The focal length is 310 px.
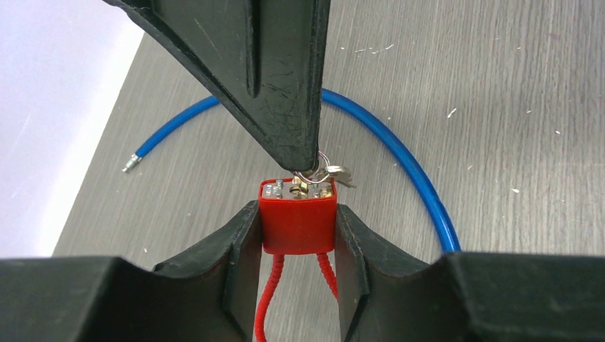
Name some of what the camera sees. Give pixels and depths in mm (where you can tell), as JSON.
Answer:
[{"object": "red cable shackle", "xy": [265, 306]}, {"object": "small silver key", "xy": [338, 172], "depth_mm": 134}, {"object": "small red padlock", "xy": [298, 224], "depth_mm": 132}]

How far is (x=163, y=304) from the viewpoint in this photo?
0.158ft

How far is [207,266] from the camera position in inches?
2.85

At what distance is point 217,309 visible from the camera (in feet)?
0.223

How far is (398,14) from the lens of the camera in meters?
0.307

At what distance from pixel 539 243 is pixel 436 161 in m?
0.086

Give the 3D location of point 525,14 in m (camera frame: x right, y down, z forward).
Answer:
(0.181, -0.128, 0.247)

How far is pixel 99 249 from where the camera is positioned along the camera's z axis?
0.413 m

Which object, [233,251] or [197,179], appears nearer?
[233,251]

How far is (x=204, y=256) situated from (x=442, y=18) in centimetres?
30.2

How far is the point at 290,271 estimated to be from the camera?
0.273m

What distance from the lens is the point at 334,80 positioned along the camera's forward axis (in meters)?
0.318

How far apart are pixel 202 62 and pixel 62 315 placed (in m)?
0.088

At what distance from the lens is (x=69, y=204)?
48.9 centimetres

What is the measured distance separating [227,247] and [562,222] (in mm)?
216

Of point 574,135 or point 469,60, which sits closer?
point 574,135

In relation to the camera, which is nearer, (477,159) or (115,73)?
(477,159)

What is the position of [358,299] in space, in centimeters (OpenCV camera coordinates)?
(1.4, 3.3, 7.8)
